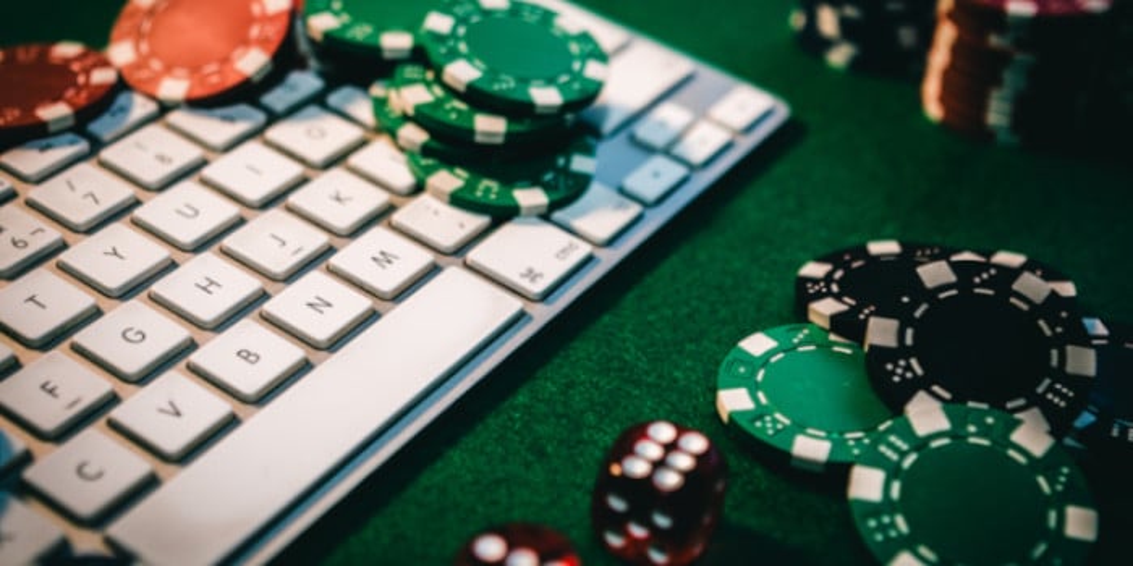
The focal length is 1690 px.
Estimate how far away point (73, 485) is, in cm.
27.8
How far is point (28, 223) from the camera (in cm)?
32.4
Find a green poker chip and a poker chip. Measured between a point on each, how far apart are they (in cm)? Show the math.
Green poker chip: at (512, 180), depth ~ 34.2 cm
Poker chip: at (983, 343), depth ~ 30.7 cm
Offset across the image ~ 9.2 cm
Depth offset = 34.2 - 30.7 = 3.5 cm
Straight-line distance = sqrt(offset across the image**2 + depth offset**2) = sqrt(9.2**2 + 3.5**2) = 9.8 cm
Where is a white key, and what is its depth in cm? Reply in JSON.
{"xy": [89, 476], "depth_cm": 28.0}
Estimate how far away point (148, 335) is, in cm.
30.3
